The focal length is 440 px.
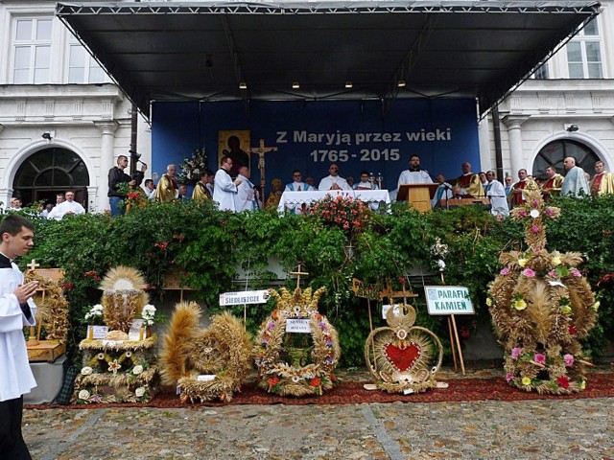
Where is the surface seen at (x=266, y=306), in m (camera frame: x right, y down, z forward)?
(-0.62, 1.16, 6.64)

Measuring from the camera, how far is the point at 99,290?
6766mm

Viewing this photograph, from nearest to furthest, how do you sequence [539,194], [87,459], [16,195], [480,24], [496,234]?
[87,459] < [539,194] < [496,234] < [480,24] < [16,195]

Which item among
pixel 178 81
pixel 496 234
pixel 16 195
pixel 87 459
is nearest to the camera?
pixel 87 459

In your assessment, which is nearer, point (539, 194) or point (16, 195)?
point (539, 194)

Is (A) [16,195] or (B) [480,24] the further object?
(A) [16,195]

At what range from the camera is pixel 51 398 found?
214 inches

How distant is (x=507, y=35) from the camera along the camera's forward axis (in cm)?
1073

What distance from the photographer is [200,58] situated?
11688mm

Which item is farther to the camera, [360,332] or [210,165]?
[210,165]

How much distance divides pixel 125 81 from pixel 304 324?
10102mm

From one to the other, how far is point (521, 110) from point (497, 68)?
3.68 m

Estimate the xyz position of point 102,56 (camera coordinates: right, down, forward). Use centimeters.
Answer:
(-511, -434, 1090)

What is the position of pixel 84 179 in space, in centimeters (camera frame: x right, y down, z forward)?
(-794, -180, 1563)

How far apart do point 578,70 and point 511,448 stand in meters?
17.0

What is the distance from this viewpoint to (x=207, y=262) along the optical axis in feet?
21.7

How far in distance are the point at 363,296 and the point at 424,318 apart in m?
1.09

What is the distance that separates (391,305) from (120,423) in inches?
142

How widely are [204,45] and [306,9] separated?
10.6 feet

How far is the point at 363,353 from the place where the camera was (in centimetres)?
672

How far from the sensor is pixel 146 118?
14.1 meters

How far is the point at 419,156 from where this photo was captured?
13.9m

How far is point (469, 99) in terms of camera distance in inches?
560
